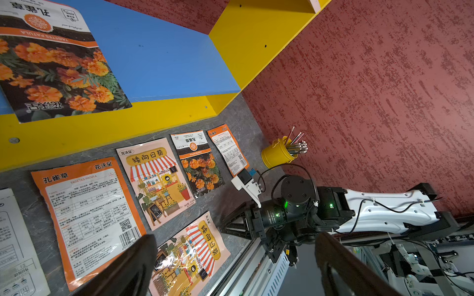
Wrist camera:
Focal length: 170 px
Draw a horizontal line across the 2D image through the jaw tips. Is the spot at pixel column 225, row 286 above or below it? below
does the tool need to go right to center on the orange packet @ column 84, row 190 no
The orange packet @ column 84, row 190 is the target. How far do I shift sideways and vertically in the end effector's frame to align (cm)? left: 25.6cm, then down: 10.2cm
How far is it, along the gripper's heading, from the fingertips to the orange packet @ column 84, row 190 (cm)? 15.9cm
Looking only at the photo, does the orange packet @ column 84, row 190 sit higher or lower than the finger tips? higher
